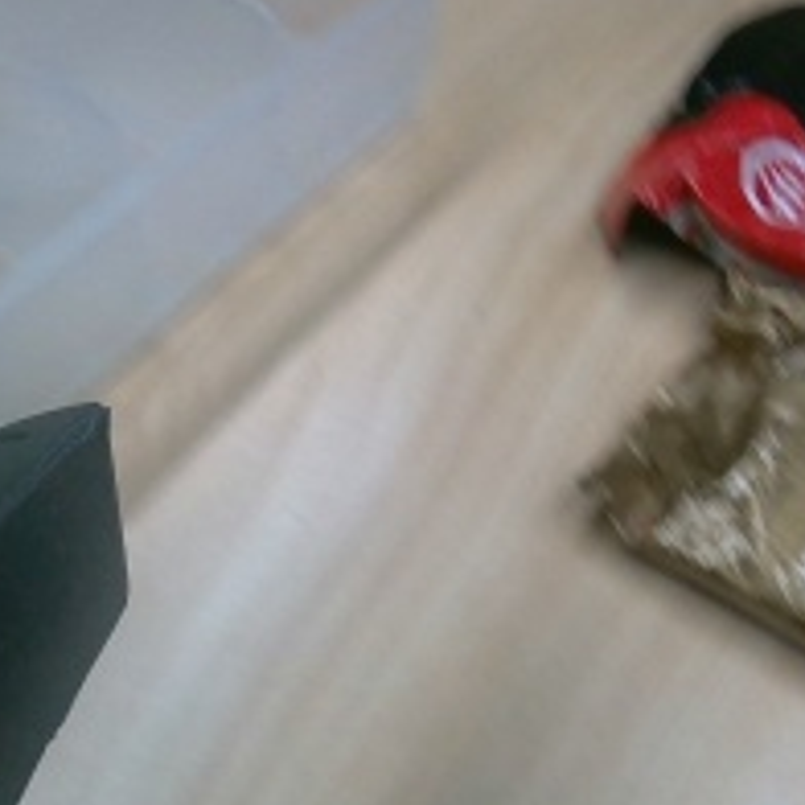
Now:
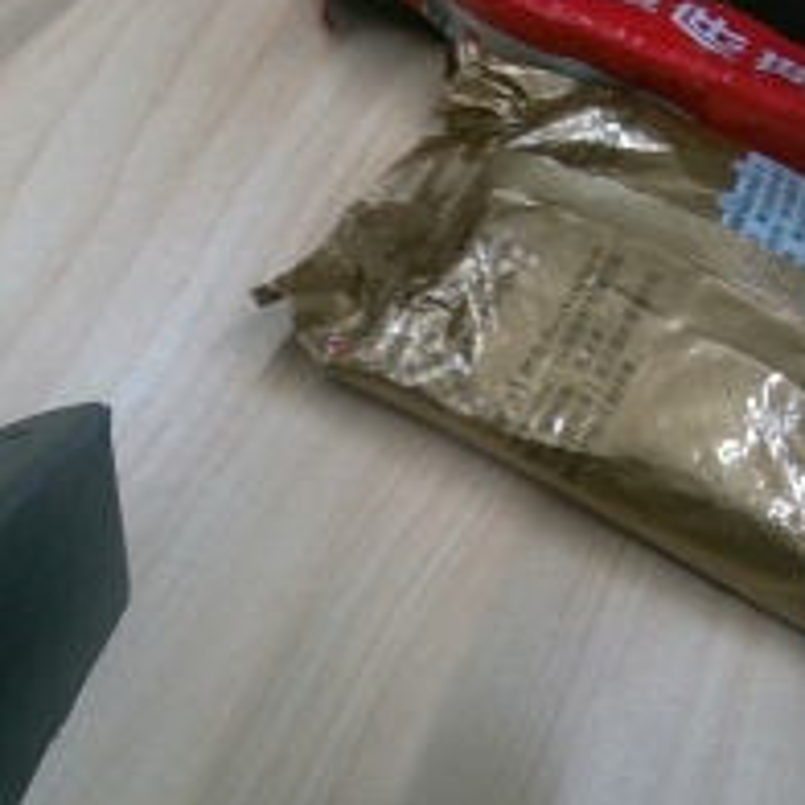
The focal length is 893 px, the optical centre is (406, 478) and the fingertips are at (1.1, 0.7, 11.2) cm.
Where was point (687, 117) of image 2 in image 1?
out of view
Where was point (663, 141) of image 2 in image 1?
out of view
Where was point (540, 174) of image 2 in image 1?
out of view
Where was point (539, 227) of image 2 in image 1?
out of view
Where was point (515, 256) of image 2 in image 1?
[788, 460]
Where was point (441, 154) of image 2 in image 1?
[717, 367]
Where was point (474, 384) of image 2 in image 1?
[758, 569]
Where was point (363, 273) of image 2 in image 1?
[656, 464]
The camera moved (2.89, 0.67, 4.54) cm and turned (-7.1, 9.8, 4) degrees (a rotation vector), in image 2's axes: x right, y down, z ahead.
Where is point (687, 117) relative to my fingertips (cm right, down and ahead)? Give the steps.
In image 1: out of view, so can't triangulate
Estimated depth ≈ 18.0 cm
Right of the camera = (x - centre x) * depth / focal length = (687 - 406) * 18.0 / 893 = 5.7 cm
Down from the camera = (y - centre y) * depth / focal length = (117 - 478) * 18.0 / 893 = -7.3 cm
Offset = (right, down, depth) - fingertips = (5.7, -7.3, 18.0) - (1.1, 0.7, 11.2) = (4.6, -8.0, 6.8) cm
Between the fingers? no
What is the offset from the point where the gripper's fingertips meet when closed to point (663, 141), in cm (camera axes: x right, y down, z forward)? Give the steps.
In image 1: out of view, so can't triangulate
Estimated depth ≈ 16.9 cm
Right of the camera = (x - centre x) * depth / focal length = (663 - 406) * 16.9 / 893 = 4.9 cm
Down from the camera = (y - centre y) * depth / focal length = (141 - 478) * 16.9 / 893 = -6.4 cm
Offset = (right, down, depth) - fingertips = (4.9, -6.4, 16.9) - (1.1, 0.7, 11.2) = (3.8, -7.1, 5.7) cm
Between the fingers? no
